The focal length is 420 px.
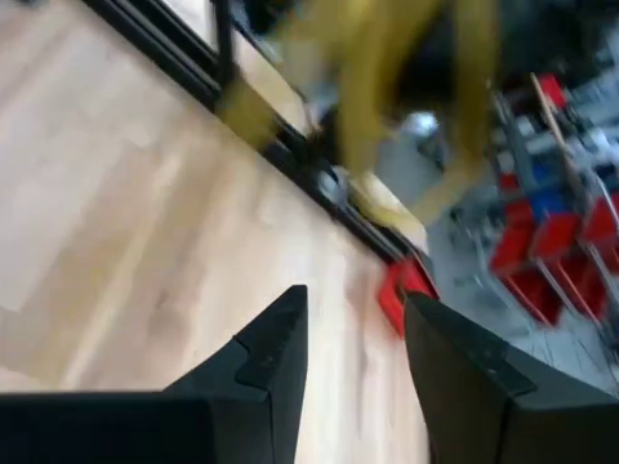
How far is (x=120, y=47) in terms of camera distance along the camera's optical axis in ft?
1.471

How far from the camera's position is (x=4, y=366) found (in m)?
0.278

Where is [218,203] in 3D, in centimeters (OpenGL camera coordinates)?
(-10.3, 3.3, -47.9)

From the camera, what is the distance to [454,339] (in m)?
0.077

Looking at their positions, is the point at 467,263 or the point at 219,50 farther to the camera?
the point at 467,263

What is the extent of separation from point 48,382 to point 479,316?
3.334 metres

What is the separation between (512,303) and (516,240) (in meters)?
0.570

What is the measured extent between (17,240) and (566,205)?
3357 mm

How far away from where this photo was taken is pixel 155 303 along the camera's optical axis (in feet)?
1.232

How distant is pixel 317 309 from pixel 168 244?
223 millimetres

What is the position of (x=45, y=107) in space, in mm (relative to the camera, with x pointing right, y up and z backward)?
(-226, 107, -362)

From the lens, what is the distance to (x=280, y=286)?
0.509 meters

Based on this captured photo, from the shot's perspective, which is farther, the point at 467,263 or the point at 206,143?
the point at 467,263

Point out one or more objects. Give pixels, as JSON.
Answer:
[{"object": "blurred yellow cord", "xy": [384, 77]}]

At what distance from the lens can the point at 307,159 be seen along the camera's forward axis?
0.591 m

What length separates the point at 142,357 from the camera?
35.0 cm

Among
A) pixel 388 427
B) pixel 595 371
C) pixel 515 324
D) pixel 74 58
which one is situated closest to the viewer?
pixel 74 58

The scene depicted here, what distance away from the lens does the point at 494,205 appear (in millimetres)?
3392
